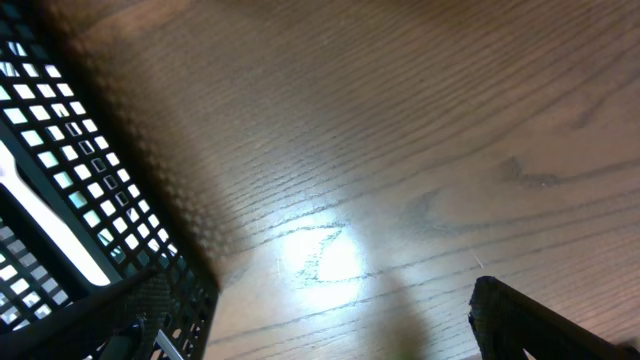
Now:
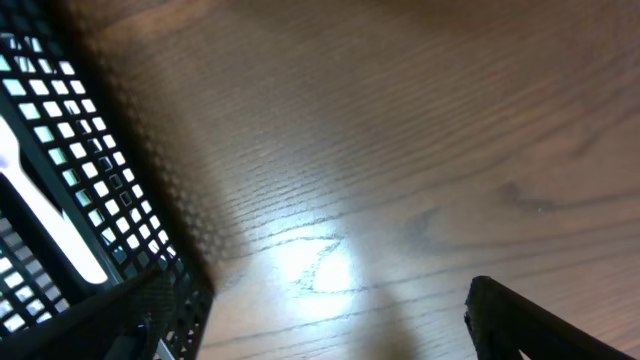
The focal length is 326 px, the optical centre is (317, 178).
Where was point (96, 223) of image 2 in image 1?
[92, 224]
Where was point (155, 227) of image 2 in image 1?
[154, 226]
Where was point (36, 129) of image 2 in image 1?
[23, 133]
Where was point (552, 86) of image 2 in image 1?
[549, 55]
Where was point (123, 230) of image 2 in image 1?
[121, 230]
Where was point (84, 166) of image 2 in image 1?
[76, 168]
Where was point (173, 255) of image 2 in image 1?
[174, 253]
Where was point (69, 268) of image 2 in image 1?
[74, 271]
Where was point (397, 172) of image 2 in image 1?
[394, 155]
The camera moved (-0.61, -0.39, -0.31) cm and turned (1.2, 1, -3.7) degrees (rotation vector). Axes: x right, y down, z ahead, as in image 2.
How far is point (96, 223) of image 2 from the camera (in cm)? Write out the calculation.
Same point in image 1: (92, 224)
Lens distortion: small
Corrected for the turn = (92, 224) rotated by (-1.2, -1, 3.7) degrees = (80, 217)
Parallax in x = 80 − 96 = -16 px
Pixels from centre = 80 − 317 = -237 px
Depth = (focal length × move right − pixels from centre × move ahead) ÷ parallax = (326 × (-0.61) − (-237) × (-0.31)) ÷ (-16) = (-198.86 − 73.47) ÷ (-16) = -272.33 ÷ (-16) = 17.0 cm
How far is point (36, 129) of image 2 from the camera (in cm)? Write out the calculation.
Same point in image 1: (23, 133)
Lens distortion: small
Corrected for the turn = (23, 133) rotated by (-1.2, -1, 3.7) degrees = (17, 120)
Parallax in x = 17 − 36 = -19 px
Pixels from centre = 17 − 317 = -300 px
Depth = (focal length × move right − pixels from centre × move ahead) ÷ parallax = (326 × (-0.61) − (-300) × (-0.31)) ÷ (-19) = (-198.86 − 93) ÷ (-19) = -291.86 ÷ (-19) = 15.4 cm
